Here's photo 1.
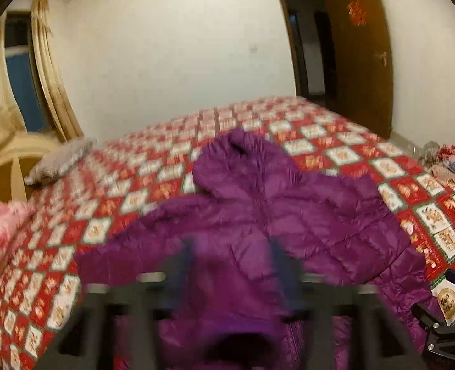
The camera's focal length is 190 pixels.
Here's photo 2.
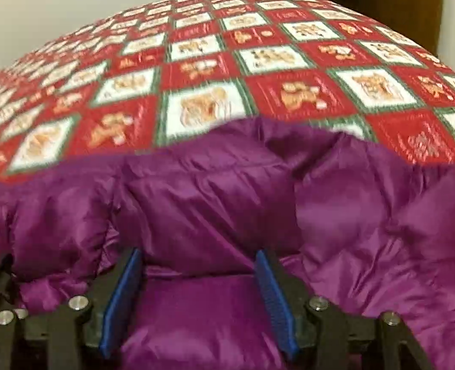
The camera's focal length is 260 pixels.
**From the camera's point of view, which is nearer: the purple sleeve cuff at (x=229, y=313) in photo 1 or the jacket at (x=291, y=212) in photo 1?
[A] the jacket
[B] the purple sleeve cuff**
[B]

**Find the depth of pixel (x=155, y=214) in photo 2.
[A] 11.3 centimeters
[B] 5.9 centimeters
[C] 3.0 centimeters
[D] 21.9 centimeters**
[A]

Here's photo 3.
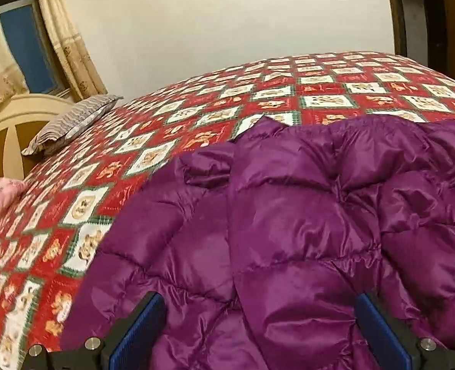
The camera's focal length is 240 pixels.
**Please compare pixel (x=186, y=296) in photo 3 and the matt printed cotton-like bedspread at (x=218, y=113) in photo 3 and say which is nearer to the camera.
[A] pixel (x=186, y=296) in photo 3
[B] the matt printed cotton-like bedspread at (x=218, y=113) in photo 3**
[A]

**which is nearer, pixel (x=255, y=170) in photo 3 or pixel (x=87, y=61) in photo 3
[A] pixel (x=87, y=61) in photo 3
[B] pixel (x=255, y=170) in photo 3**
[B]

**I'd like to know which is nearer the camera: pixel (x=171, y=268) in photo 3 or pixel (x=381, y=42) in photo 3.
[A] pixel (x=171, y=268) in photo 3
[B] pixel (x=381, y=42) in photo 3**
[A]

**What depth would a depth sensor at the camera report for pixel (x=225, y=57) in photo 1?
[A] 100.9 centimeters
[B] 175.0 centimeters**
[B]

